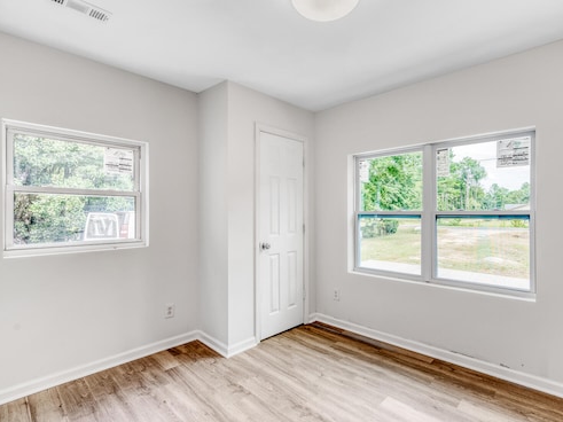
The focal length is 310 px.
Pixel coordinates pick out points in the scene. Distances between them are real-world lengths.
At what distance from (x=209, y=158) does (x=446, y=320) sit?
2656 mm

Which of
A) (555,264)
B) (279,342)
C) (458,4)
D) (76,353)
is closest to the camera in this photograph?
(458,4)

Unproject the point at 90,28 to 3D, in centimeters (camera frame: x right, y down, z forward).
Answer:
(-125, -121, 218)

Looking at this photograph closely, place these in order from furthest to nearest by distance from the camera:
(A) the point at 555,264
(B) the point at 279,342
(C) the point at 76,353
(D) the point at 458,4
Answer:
1. (B) the point at 279,342
2. (C) the point at 76,353
3. (A) the point at 555,264
4. (D) the point at 458,4

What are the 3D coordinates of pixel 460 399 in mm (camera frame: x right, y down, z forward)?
(1251, 1317, 2032)

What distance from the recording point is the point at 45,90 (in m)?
2.43

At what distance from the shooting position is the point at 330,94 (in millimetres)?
3171

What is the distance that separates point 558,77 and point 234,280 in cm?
301

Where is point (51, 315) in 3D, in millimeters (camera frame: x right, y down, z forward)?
(-1699, 783, 2430)

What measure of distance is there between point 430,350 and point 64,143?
11.6ft

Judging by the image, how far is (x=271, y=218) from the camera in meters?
3.26

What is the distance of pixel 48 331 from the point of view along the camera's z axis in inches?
95.3

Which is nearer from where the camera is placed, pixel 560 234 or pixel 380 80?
pixel 560 234

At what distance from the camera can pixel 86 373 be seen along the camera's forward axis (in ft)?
8.40

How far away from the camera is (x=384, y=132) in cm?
305

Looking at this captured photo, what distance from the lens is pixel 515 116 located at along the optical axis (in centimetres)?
223

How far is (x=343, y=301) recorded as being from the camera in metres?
3.41

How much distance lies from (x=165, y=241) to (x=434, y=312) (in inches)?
101

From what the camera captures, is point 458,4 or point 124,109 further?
point 124,109

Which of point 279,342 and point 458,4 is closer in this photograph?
point 458,4

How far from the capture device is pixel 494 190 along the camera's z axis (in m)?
2.44

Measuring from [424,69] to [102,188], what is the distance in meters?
2.91

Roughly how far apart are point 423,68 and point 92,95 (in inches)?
107
